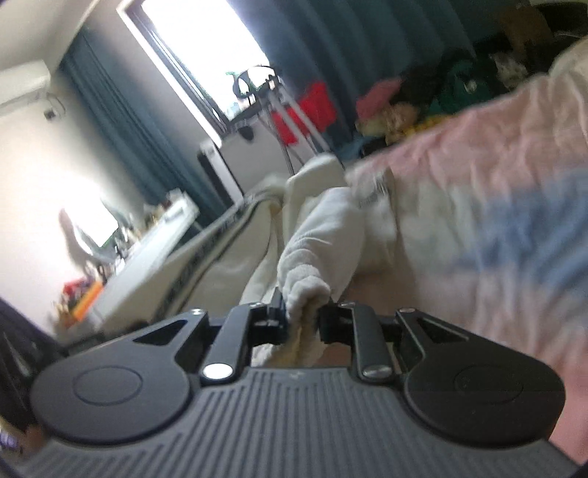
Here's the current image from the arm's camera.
How much distance separates the camera from the surface at [360, 313] (m)? Roughly is fine. -> About 0.1 metres
What's the distance from my viewpoint to the bedsheet at [496, 206] (m)? Roughly is fine. -> About 0.3 metres
Hey, which is nearer the camera, the surface at [336, 79] or the surface at [164, 156]? -> The surface at [336, 79]
